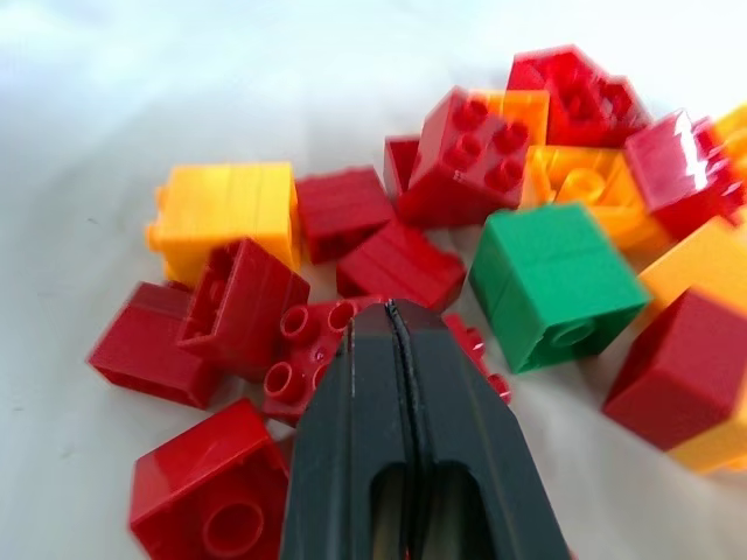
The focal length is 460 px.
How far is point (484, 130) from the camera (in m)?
0.14
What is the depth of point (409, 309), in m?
0.09
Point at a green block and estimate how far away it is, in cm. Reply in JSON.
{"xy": [558, 294], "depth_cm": 11.6}
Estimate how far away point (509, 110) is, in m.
0.17
